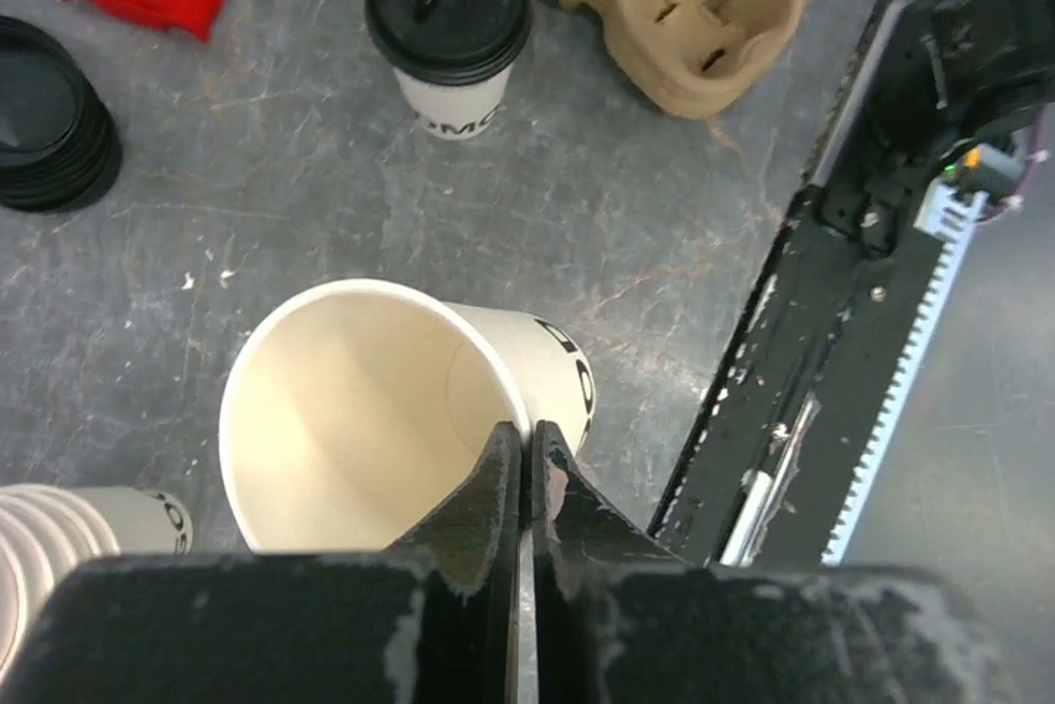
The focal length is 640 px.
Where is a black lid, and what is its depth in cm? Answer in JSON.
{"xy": [450, 40], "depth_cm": 33.1}
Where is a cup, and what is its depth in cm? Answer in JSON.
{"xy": [381, 374], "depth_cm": 19.6}
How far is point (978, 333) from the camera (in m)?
0.471
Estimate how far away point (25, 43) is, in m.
0.368
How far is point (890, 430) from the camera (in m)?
0.454
